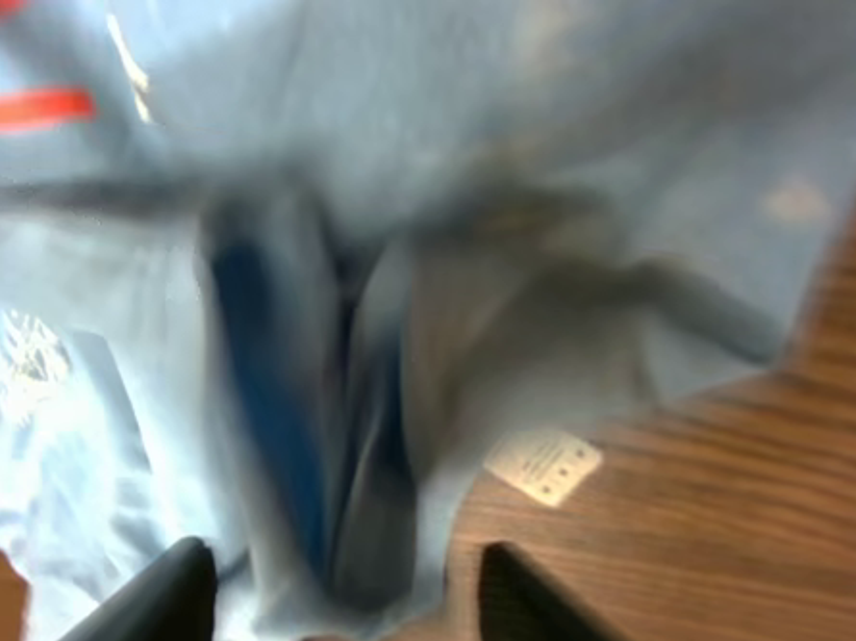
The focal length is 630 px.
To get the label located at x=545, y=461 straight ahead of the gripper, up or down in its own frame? Move the gripper down.
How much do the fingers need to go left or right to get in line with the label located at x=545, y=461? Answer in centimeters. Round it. Approximately 6cm right.
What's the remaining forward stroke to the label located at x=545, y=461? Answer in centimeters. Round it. It's 8cm.
